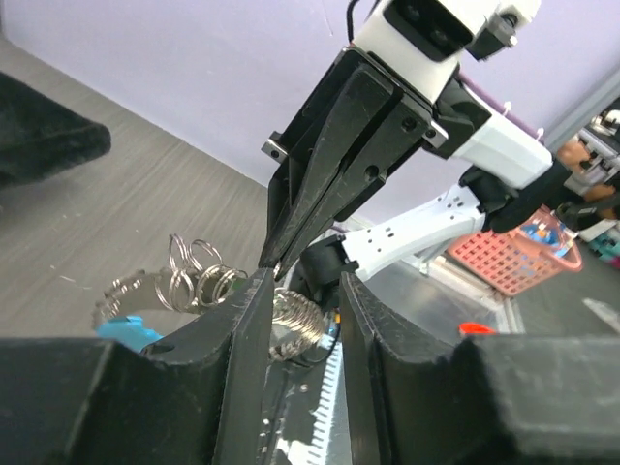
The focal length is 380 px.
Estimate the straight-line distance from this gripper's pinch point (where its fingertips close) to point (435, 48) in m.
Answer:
0.146

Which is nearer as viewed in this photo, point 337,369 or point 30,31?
point 337,369

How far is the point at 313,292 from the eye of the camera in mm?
532

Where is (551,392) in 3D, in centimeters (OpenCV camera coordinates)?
(2.1, 1.3, 3.2)

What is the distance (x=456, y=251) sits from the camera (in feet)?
3.078

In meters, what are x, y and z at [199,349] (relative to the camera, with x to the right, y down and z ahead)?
(-0.021, 0.022, 0.071)

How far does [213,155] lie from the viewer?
0.788m

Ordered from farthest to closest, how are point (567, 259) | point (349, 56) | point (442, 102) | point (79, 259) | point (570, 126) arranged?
point (567, 259) → point (570, 126) → point (79, 259) → point (442, 102) → point (349, 56)

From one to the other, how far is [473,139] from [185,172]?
520mm

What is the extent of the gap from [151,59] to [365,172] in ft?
2.242

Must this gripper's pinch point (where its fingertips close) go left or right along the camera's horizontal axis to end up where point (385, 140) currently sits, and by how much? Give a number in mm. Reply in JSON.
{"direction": "right", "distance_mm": 44}

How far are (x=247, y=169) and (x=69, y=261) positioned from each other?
42.1 centimetres

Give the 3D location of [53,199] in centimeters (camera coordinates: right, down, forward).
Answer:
(-37.2, -5.1, 54.5)

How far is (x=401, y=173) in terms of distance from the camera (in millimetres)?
810

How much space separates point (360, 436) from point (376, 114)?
168 millimetres

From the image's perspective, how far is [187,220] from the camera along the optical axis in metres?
0.641

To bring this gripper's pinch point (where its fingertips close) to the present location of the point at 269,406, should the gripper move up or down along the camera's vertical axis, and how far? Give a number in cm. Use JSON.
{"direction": "down", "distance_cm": 21.1}

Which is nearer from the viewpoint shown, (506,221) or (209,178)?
(506,221)

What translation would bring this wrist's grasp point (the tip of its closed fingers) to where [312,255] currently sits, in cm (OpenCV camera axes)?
(0.6, 1.3, 38.7)

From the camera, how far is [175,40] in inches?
27.55

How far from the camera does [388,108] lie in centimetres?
20.8

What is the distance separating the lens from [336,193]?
0.213 m

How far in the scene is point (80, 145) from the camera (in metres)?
0.474

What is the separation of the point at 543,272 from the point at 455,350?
1012 millimetres

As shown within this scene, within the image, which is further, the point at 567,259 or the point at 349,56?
the point at 567,259

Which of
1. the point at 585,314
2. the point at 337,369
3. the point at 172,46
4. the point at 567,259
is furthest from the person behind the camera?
the point at 585,314

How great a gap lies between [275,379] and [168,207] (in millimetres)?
331
